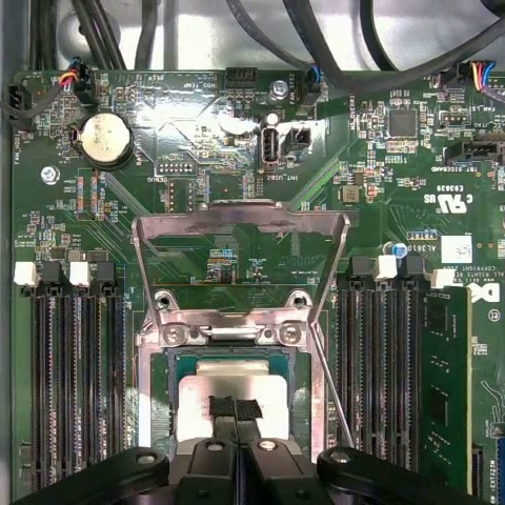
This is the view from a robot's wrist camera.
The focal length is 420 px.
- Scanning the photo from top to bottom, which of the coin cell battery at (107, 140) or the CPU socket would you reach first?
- the coin cell battery
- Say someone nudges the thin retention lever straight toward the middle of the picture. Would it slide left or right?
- left
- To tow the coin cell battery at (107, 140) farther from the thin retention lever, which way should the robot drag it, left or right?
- left
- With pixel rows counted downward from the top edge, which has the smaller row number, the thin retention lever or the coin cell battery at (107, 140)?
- the coin cell battery
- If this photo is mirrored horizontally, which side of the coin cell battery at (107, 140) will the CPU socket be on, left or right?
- left
